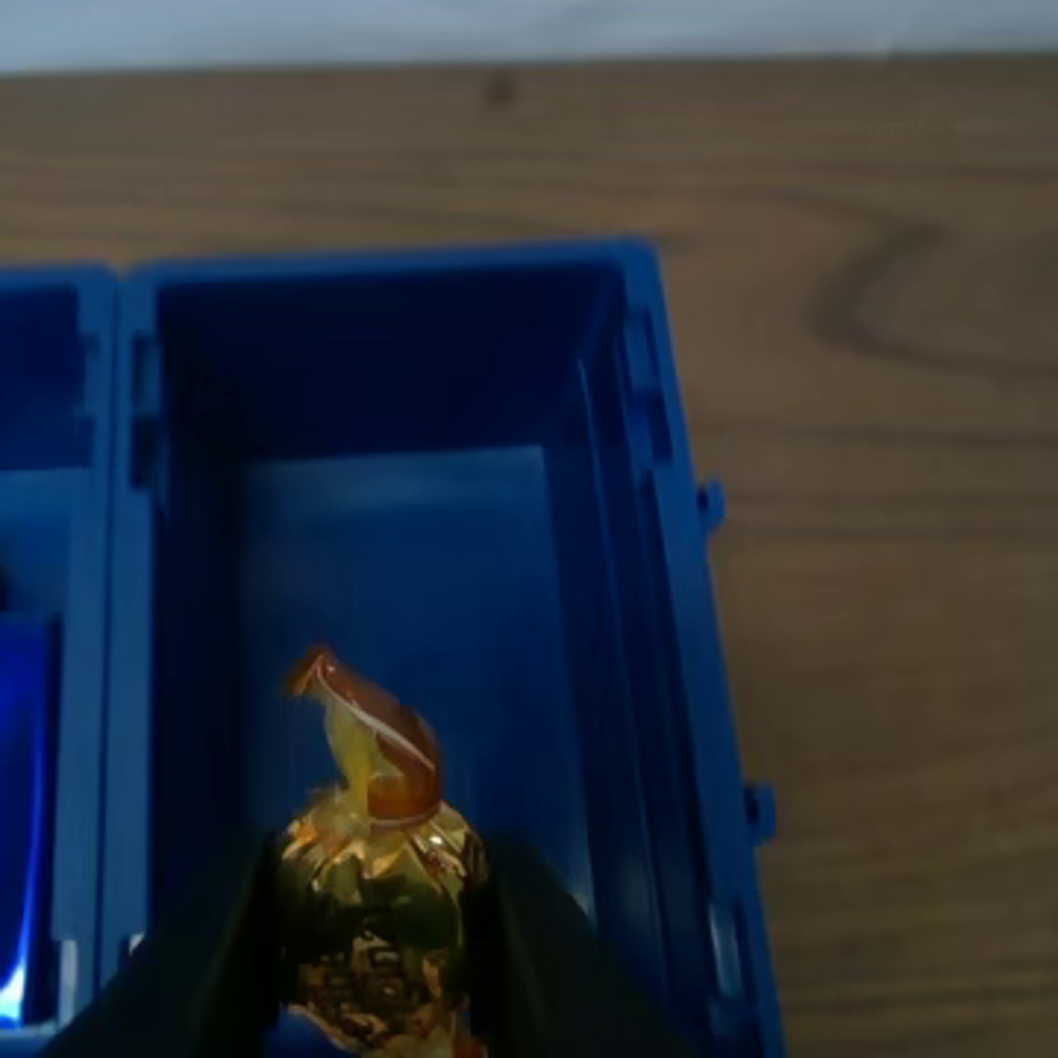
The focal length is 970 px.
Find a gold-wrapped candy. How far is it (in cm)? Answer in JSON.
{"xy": [383, 853], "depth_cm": 8.5}
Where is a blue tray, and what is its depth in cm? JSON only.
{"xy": [265, 456], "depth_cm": 24.5}
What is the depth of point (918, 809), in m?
0.23
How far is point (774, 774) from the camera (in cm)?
23.5
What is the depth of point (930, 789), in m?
0.23
